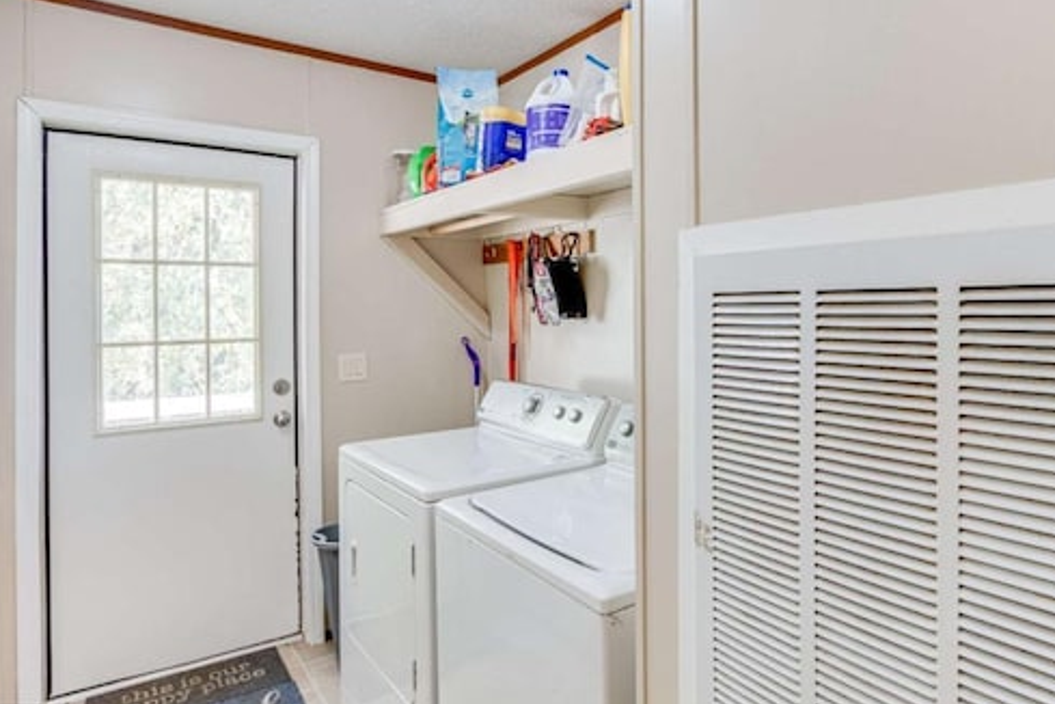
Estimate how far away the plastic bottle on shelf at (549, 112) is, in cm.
181.7
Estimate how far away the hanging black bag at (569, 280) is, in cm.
240.6
